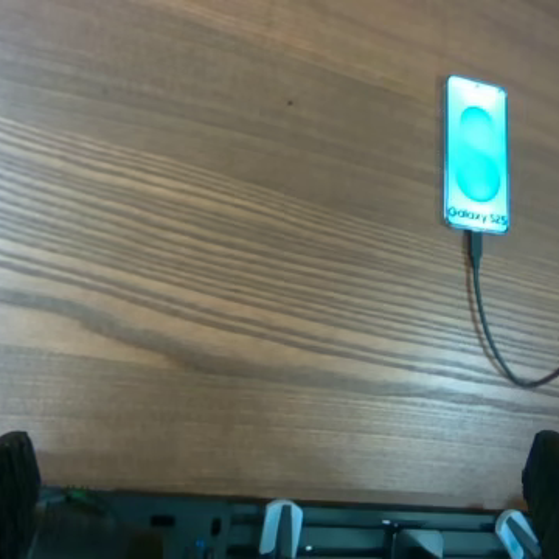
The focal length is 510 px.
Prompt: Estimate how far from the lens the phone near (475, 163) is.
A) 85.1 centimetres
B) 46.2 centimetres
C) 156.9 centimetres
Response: B

